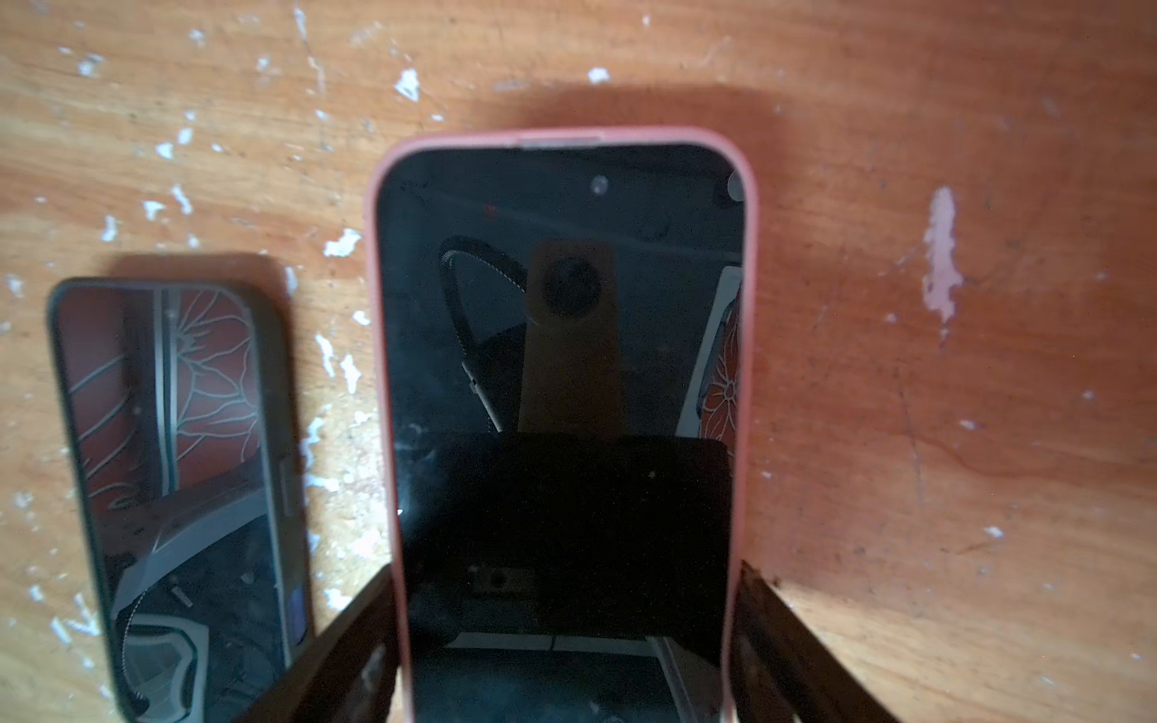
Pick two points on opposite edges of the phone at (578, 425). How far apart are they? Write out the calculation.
Physical span: about 7.2 cm
Endpoints: (382, 425), (746, 425)
Apparent span = 746 - 382 = 364 px
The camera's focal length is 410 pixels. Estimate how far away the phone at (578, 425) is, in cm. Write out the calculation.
Depth = focal length * physical span / apparent span = 410 * 7.2 / 364 = 8.1 cm
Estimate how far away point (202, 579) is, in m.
0.13
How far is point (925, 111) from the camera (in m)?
0.09
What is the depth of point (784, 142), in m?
0.10
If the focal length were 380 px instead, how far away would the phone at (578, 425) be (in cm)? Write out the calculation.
Depth = focal length * physical span / apparent span = 380 * 7.2 / 364 = 7.5 cm
